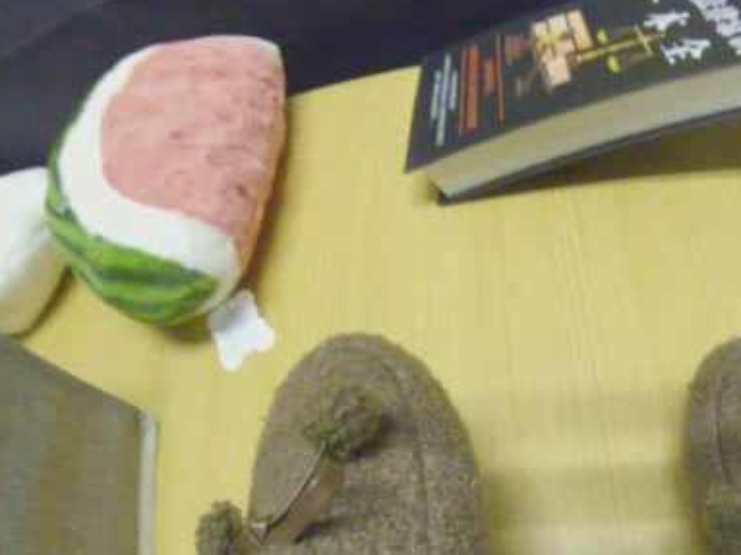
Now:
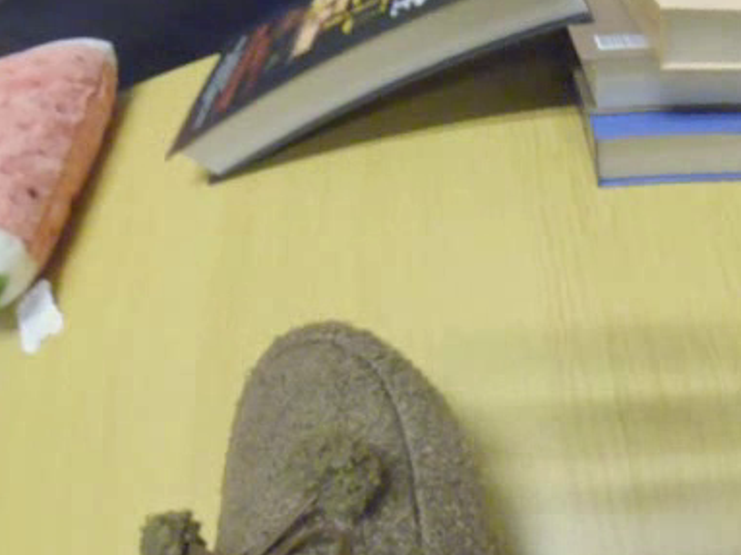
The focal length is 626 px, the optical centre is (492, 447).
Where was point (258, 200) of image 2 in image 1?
[504, 226]
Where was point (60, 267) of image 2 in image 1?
[260, 278]
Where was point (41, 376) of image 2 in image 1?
[244, 395]
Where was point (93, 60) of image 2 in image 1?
[267, 61]
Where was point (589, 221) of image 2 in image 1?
out of view
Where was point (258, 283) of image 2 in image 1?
[533, 310]
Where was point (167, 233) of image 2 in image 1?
[393, 251]
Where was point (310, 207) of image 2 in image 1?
[572, 240]
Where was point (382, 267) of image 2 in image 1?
[667, 305]
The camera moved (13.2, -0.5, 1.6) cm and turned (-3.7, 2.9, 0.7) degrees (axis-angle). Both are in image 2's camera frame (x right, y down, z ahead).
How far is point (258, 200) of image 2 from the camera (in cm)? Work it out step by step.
Match in image 1: (504, 226)
Lens distortion: too large to triangulate
Estimated depth: about 33.3 cm
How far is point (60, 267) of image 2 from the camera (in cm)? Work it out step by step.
Match in image 1: (260, 278)
Lens distortion: too large to triangulate
Estimated depth: about 35.4 cm
